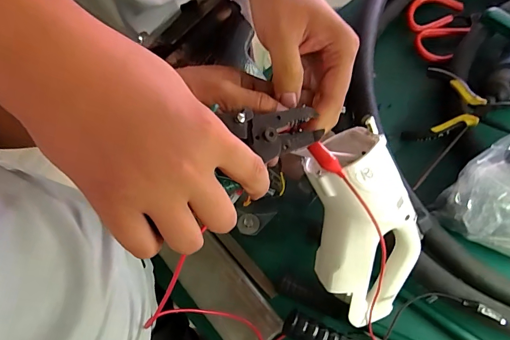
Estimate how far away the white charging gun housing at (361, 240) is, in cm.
40.2
